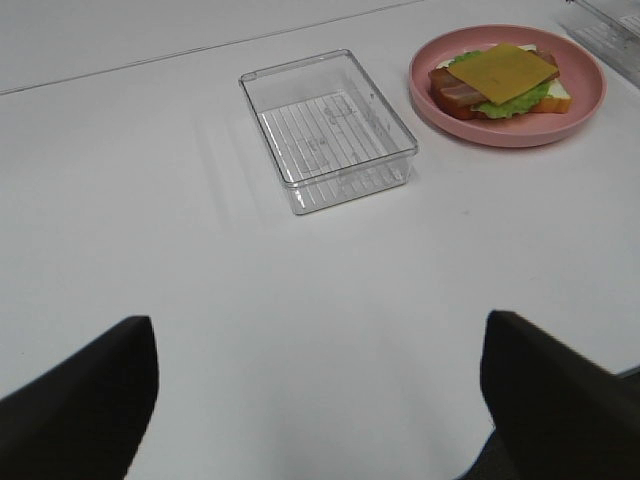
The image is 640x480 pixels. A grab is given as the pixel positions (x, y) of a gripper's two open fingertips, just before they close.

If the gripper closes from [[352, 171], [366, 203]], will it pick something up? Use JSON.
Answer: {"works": true}

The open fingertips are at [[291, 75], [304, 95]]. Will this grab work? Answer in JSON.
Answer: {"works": true}

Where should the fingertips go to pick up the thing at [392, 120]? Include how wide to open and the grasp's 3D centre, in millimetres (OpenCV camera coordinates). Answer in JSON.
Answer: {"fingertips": [[358, 124], [400, 112]], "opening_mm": 50, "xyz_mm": [66, -107, 533]}

